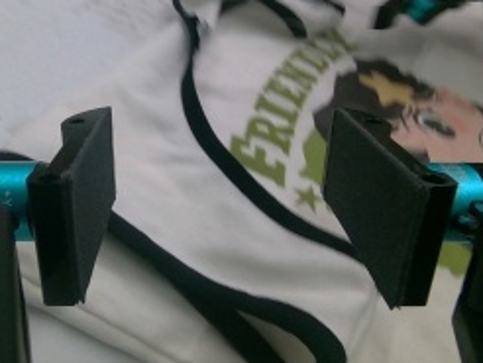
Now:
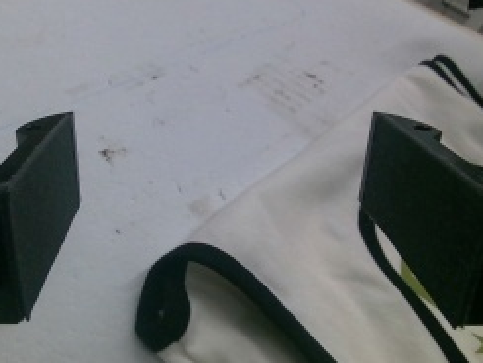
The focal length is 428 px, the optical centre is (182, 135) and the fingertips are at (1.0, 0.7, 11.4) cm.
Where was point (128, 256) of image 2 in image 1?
out of view
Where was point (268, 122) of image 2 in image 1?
[102, 40]
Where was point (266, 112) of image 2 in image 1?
[102, 32]
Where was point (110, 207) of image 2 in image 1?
out of view
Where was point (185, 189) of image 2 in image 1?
[5, 115]
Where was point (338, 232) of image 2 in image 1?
[162, 122]
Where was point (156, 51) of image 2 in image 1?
out of view
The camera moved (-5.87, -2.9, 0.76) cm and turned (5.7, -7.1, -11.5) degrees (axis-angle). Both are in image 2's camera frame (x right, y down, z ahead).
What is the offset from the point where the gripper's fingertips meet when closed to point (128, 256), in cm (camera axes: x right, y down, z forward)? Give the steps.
In image 1: out of view, so can't triangulate
Depth by eye ≈ 16.8 cm
Right of the camera = (x − centre x) × depth ÷ focal length = (128 − 182) × 16.8 ÷ 428 = -2.1 cm
Down from the camera = (y − centre y) × depth ÷ focal length = (256 − 135) × 16.8 ÷ 428 = 4.7 cm
Offset = (right, down, depth) − fingertips = (-2.1, 4.7, 16.8) − (1.0, 0.7, 11.4) = (-3.1, 4.0, 5.4) cm
Between the fingers? no
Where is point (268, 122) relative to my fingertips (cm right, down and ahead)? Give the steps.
In image 1: (102, 40)
Lens distortion: small
With the camera's turn undone = (102, 40) rotated by (-5.7, 7.1, 11.5) degrees = (172, 76)
Disparity in x = 172 − 268 = -96 px
Pixels from centre = 172 − 182 = -10 px
Depth = (focal length × move right − pixels from centre × move ahead) ÷ disparity = (428 × (-5.87) − (-10) × 0.76) ÷ (-96) = (-2512.36 − (-7.6)) ÷ (-96) = -2504.76 ÷ (-96) = 26.1 cm
Right of the camera = (x − centre x) × depth ÷ focal length = (268 − 182) × 26.1 ÷ 428 = 5.2 cm
Down from the camera = (y − centre y) × depth ÷ focal length = (122 − 135) × 26.1 ÷ 428 = -0.8 cm
Offset = (right, down, depth) − fingertips = (5.2, -0.8, 26.1) − (1.0, 0.7, 11.4) = (4.2, -1.5, 14.7) cm
Between the fingers? no
